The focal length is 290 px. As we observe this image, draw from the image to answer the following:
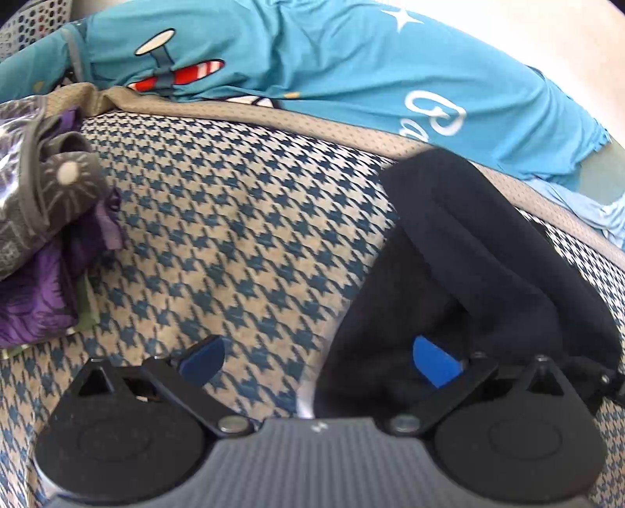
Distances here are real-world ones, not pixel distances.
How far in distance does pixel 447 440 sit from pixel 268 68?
362mm

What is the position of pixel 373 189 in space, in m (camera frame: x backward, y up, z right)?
(-0.269, 0.077, 0.052)

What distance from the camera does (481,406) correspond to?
6.1 cm

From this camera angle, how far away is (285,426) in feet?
0.198

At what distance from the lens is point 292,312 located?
0.195 metres

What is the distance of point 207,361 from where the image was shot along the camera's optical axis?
11.2cm

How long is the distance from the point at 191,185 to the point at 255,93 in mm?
150

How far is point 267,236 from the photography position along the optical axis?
0.223 m

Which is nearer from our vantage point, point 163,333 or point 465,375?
point 465,375

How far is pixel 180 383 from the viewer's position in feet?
0.242

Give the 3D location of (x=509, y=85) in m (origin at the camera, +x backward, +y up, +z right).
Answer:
(-0.244, 0.224, 0.230)

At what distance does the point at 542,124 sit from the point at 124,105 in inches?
22.26

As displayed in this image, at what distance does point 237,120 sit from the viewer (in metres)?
0.299

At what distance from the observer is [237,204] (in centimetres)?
22.9

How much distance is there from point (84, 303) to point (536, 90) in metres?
0.507

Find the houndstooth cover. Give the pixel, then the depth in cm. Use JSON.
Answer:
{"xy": [234, 235], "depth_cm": 21.5}

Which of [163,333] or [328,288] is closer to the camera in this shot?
[163,333]

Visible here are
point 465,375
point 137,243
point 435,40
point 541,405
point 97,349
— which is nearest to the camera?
point 541,405
